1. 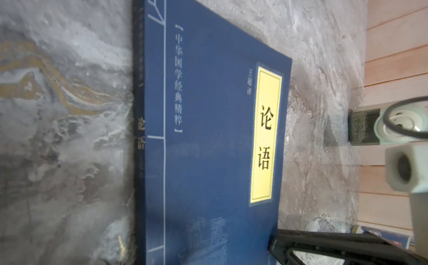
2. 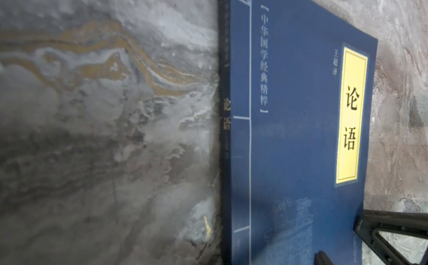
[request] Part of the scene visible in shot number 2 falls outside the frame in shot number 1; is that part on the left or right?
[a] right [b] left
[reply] b
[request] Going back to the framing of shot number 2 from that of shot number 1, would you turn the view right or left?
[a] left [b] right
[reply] a
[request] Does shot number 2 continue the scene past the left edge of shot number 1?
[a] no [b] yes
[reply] b
